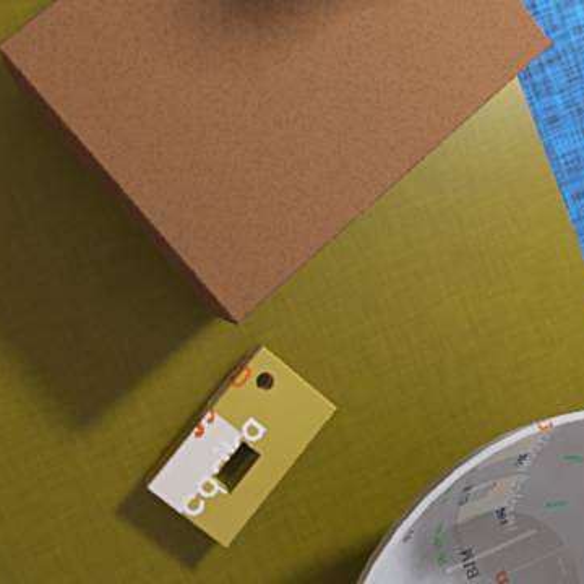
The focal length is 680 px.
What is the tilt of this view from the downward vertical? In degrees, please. approx. 14 degrees
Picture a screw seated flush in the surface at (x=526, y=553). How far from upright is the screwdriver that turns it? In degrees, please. approx. 0 degrees
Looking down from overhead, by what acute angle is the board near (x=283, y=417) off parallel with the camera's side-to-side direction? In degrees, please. approx. 50 degrees
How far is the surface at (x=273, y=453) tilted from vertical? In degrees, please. approx. 90 degrees
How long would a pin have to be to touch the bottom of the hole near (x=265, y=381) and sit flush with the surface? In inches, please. approx. 0.3 inches
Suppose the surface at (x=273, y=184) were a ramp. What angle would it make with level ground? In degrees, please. approx. 0 degrees
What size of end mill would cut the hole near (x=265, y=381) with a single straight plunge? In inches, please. approx. 0.3 inches
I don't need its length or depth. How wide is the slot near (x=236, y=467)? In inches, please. approx. 0.3 inches
